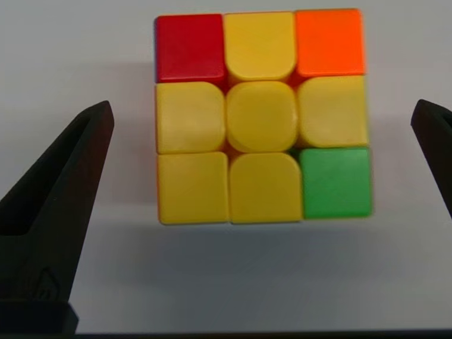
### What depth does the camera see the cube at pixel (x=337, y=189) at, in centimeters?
10.4 cm

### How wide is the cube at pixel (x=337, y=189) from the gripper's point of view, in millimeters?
19 mm

